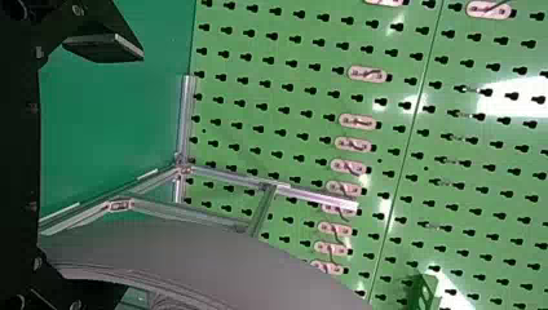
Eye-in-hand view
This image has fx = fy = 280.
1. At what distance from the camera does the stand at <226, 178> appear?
63.2 centimeters
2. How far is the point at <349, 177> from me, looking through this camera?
61.9 centimeters
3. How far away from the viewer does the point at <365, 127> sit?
59.6 centimeters
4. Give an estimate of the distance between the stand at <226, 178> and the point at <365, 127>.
32.4 centimeters
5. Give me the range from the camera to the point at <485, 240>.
60.9 centimeters
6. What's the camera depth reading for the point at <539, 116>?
55.4 centimeters
